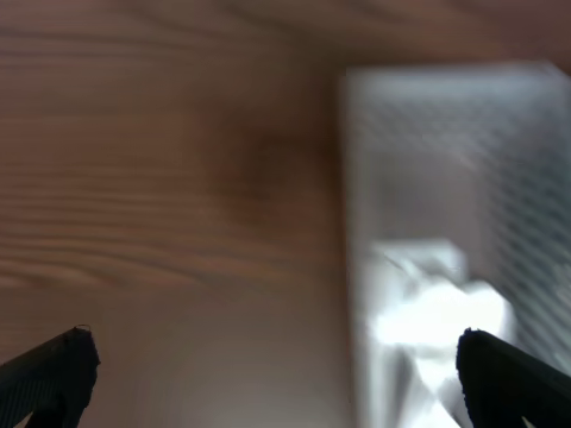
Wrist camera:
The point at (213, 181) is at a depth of 0.309 m.
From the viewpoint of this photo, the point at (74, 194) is 0.307 m away.
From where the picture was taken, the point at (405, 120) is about 0.321 m away.
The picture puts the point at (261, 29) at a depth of 0.337 m.
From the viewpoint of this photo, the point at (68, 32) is 0.337 m away.
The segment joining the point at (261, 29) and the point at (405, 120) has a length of 0.148 m.
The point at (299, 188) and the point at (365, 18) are 0.165 m apart.
